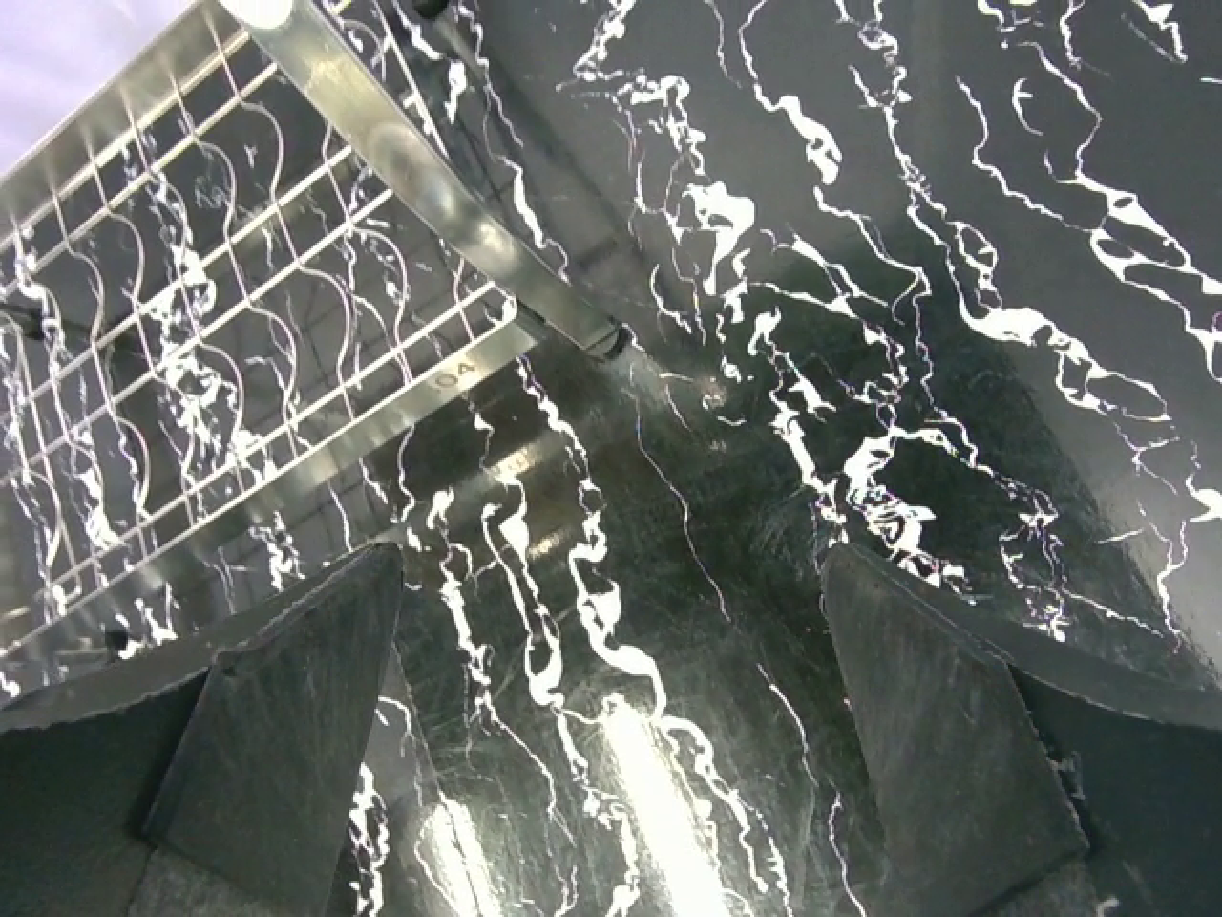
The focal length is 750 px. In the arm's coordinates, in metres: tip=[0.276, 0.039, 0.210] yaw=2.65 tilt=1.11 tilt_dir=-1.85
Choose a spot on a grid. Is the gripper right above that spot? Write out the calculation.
Grid: at (230, 344)
Going straight down, the gripper lands at: (790, 589)
Gap right in the picture: about -0.342 m
Gap up in the picture: about 0.160 m
Picture right, in the arm's axes = (cos(yaw), sin(yaw)) = (cos(2.65), sin(2.65)) = (-0.882, 0.472)
Picture up, in the arm's axes = (-sin(yaw), cos(yaw)) = (-0.472, -0.882)
Move = gap right * picture right + gap up * picture up = -0.342 * (-0.882, 0.472) + 0.160 * (-0.472, -0.882) = (0.226, -0.303) m
Target = tip + move = (0.276, 0.039) + (0.226, -0.303) = (0.502, -0.264) m
Distance to move = sqrt(0.226^2 + (-0.303)^2) = 0.378 m
Lined up (within 0.02 m)? 0.378 >= 0.02, so no
